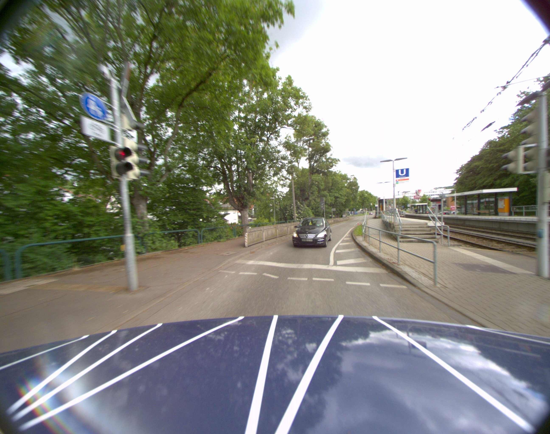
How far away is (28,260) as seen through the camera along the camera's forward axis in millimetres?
5101

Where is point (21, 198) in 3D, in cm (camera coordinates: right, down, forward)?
(-679, -55, 515)

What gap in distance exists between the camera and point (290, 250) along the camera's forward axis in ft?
31.3

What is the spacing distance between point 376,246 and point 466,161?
67578mm

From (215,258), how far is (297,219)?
2028cm

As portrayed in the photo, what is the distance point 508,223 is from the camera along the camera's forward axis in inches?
666

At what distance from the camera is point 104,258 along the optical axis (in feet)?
24.7

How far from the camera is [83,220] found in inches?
270

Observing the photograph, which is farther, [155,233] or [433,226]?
[433,226]

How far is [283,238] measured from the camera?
519 inches

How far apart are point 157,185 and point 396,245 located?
37.2 feet

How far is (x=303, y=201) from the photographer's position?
2847 cm

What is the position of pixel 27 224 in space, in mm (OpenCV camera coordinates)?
(-7426, 147, 5775)

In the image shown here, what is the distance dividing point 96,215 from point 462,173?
7702cm

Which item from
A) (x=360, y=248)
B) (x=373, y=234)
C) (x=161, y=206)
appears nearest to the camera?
(x=360, y=248)

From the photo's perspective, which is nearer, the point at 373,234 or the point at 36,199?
the point at 36,199

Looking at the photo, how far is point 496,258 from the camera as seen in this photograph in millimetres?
6393

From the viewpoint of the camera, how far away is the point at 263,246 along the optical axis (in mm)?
10292

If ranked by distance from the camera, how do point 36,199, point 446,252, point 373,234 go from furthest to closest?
1. point 373,234
2. point 446,252
3. point 36,199

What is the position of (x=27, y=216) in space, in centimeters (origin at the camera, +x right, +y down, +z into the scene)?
(-702, -8, 547)

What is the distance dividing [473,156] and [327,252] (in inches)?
2323

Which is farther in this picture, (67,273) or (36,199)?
(67,273)

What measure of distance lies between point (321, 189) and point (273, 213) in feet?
74.2
